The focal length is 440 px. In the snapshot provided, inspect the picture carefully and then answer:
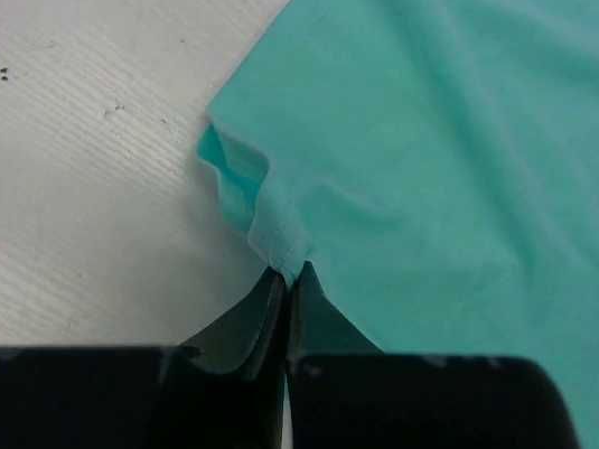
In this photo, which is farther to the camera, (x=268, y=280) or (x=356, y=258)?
(x=356, y=258)

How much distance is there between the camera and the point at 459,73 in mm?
228

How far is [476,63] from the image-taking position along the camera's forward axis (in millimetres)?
236

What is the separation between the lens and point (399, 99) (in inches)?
8.90

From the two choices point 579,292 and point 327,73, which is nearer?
point 327,73

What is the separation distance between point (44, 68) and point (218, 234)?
0.10 meters

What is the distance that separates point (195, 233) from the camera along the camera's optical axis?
0.20 meters

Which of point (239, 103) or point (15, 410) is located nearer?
point (15, 410)

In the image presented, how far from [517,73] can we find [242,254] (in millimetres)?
188

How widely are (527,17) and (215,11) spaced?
0.576 ft

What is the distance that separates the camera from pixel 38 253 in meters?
0.18

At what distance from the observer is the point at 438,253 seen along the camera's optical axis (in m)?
0.23

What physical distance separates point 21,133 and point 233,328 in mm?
144

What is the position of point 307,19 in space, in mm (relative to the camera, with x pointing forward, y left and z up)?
(210, -4, 99)

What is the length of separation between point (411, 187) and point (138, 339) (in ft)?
0.50

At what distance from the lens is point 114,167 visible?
0.19 meters

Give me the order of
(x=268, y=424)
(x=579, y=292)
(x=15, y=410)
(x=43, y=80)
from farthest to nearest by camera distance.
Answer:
(x=579, y=292)
(x=43, y=80)
(x=268, y=424)
(x=15, y=410)

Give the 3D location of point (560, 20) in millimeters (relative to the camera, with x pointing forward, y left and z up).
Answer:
(254, -156, 121)

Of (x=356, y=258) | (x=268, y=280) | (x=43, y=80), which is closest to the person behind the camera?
(x=268, y=280)

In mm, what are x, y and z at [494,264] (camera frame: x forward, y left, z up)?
(246, -110, -23)

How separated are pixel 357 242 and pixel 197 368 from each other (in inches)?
7.29

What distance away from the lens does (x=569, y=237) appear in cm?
26.0

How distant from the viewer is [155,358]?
0.03 metres
